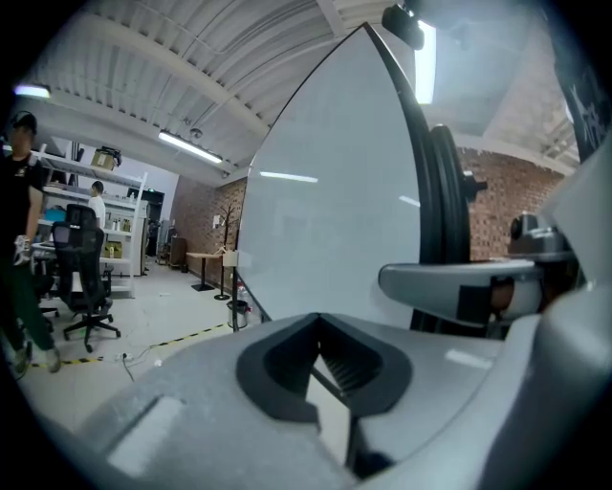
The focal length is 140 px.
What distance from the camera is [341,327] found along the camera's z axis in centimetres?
7.9

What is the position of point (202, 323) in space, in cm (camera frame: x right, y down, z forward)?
(-111.3, 84.1, 117.4)

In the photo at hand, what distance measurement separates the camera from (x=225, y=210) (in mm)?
2296

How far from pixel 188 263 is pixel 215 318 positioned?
2182mm

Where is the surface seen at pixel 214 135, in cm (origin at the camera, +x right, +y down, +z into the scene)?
(-137.0, -155.4, 156.6)

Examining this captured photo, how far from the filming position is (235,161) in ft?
7.479

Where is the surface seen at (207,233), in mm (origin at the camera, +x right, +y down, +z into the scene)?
(-1971, -193, 2453)

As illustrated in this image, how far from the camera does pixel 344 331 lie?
0.076 metres

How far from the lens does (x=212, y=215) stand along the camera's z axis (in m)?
2.436

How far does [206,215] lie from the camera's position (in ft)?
8.283

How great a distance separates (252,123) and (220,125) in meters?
0.529

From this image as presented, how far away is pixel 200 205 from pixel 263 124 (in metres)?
2.266

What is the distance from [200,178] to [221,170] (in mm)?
434

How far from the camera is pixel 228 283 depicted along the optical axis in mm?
2079

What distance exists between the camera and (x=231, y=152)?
201.7cm

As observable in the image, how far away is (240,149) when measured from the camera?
1.970 meters
